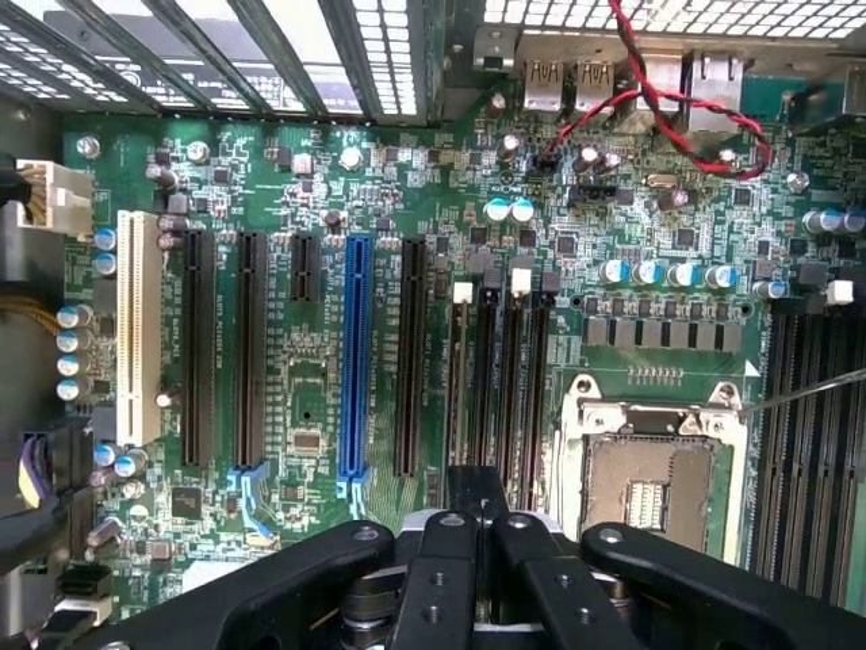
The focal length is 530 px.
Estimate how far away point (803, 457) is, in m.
0.207
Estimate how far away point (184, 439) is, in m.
0.202
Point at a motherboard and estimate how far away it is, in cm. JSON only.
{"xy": [344, 312], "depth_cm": 19.9}
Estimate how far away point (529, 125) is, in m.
0.201
